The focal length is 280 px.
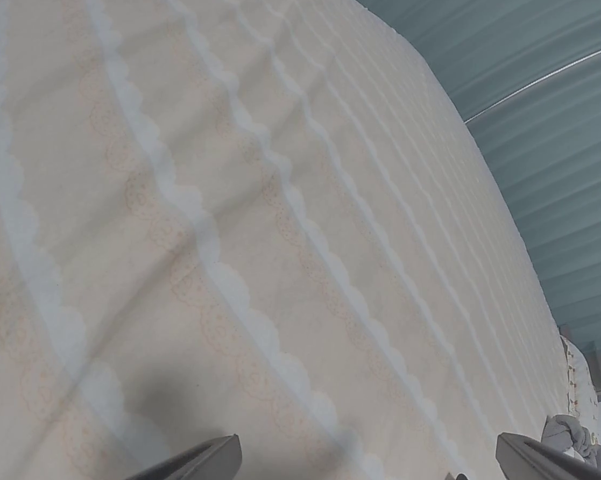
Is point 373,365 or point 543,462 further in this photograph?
point 373,365

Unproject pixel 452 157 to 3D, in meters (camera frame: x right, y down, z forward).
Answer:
(0.329, -0.200, 0.574)

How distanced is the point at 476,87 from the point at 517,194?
0.605 meters

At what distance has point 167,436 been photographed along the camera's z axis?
0.309ft

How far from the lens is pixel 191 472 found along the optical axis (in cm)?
6.0

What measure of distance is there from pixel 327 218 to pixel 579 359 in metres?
1.468

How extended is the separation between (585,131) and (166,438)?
171.5 centimetres

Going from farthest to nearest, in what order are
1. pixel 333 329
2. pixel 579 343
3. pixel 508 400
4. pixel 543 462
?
pixel 579 343
pixel 508 400
pixel 333 329
pixel 543 462

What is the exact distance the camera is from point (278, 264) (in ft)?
0.557

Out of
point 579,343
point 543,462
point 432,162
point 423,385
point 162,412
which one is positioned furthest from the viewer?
point 579,343

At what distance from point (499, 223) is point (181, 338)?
0.828 meters

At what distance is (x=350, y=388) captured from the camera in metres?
0.155

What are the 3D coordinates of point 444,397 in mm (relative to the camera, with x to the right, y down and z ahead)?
(128, 141, 204)

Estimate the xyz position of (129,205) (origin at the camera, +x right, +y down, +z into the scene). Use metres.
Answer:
(-0.083, -0.019, 0.132)

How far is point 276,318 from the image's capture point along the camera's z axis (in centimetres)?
15.2

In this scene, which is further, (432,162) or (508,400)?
(432,162)

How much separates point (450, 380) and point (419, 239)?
156 millimetres

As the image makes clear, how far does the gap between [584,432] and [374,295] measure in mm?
699

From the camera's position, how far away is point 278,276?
0.543 feet

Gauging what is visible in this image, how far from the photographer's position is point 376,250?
23.4 cm

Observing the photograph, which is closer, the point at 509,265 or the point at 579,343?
the point at 509,265

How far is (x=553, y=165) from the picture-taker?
1044 millimetres

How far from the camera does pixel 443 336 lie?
0.799 ft
